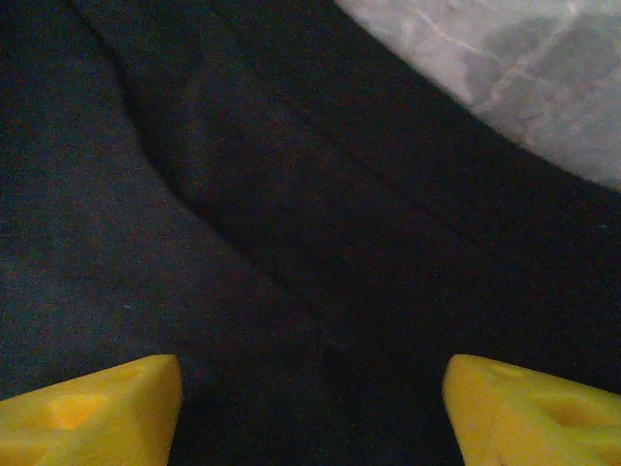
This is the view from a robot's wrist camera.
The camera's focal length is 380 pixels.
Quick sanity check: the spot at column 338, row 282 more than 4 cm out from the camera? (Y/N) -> Y
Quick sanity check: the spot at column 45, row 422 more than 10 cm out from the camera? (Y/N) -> N
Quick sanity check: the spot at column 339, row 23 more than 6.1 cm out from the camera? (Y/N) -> Y
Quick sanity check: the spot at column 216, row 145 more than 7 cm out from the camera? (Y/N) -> Y
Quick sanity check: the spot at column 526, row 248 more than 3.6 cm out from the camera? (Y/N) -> Y
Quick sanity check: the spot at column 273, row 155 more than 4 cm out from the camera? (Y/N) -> Y
